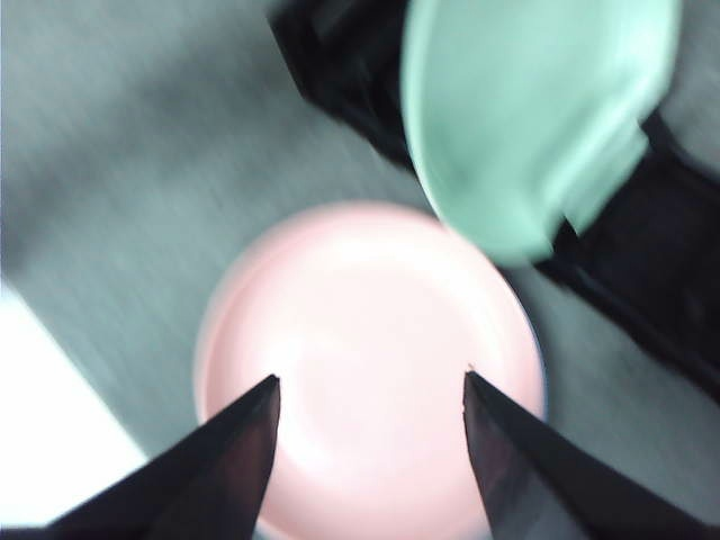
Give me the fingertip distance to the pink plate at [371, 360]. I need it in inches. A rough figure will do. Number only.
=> 8
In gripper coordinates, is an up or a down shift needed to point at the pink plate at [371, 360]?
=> down
